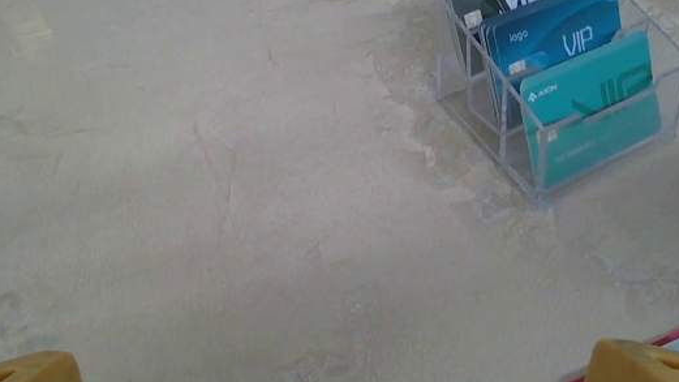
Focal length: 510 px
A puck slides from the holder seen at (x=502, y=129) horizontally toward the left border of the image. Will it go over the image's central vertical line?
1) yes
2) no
1
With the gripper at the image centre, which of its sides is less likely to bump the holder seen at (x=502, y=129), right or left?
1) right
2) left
2
